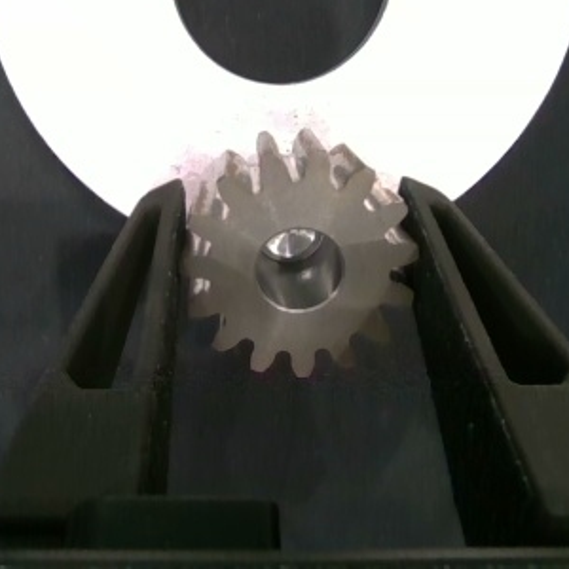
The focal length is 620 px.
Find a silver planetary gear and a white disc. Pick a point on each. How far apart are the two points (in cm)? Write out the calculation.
Silver planetary gear: pixel (289, 277), depth ≈ 11.5 cm
White disc: pixel (137, 107), depth ≈ 14.6 cm
Offset across the image ≈ 5.0 cm
Depth offset = 14.6 - 11.5 = 3.1 cm
Total distance = √(offset across the image² + depth offset²) = √(5.0² + 3.1²) = 5.9 cm
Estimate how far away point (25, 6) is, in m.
0.140
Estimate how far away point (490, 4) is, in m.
0.140
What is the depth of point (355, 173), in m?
0.102
